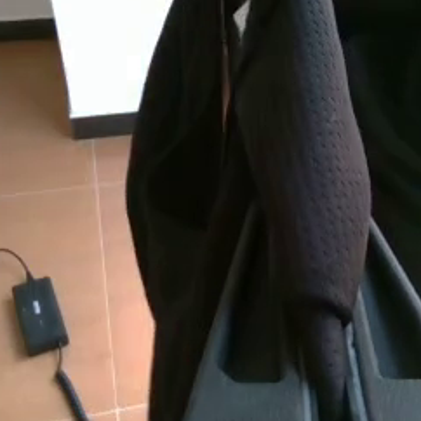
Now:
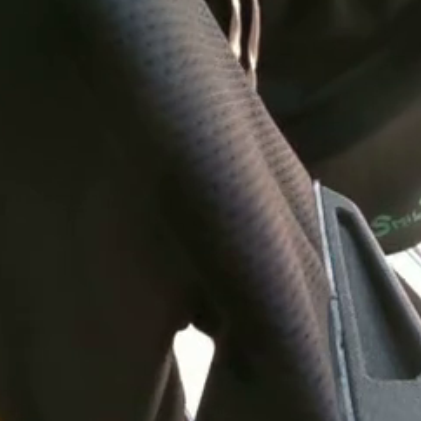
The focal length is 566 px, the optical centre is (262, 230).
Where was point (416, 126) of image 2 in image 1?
out of view
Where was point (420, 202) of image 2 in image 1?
out of view
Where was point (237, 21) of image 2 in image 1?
out of view
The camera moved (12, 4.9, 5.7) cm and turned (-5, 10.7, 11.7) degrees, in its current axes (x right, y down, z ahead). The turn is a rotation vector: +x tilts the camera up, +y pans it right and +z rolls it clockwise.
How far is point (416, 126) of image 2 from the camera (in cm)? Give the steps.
In image 1: out of view, so can't triangulate
Depth by eye: about 51.1 cm
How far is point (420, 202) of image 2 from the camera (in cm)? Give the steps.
In image 1: out of view, so can't triangulate
Depth by eye: about 58.0 cm
